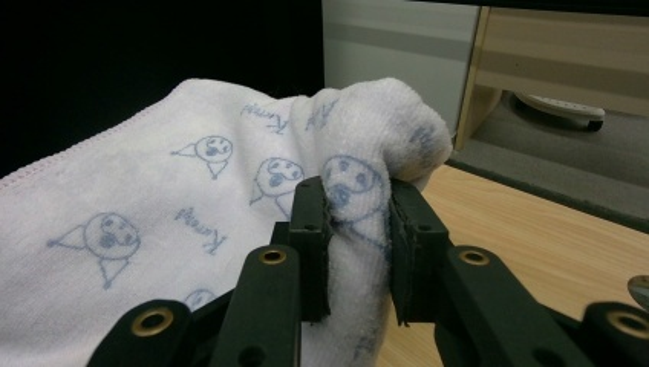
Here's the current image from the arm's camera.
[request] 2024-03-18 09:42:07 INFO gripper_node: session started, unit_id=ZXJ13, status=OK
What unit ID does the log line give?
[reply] ZXJ13
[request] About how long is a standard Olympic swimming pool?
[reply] A standard Olympic swimming pool is 50 metres long.
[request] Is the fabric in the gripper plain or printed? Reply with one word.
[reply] Printed
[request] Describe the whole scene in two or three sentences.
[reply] A pale, soft cloth printed with blue cartoon faces and lettering is bunched up between the dark jaws of a gripper. A light wood-coloured surface lies below it on the right. Behind are a large black area, a grey panel, and a grey floor with a white object on it.
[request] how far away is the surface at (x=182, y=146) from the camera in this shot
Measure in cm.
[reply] Roughly 15.1 cm.
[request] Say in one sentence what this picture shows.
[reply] A black two-jawed gripper is pinching a pale cloth with blue cartoon drawings above a light wooden surface.
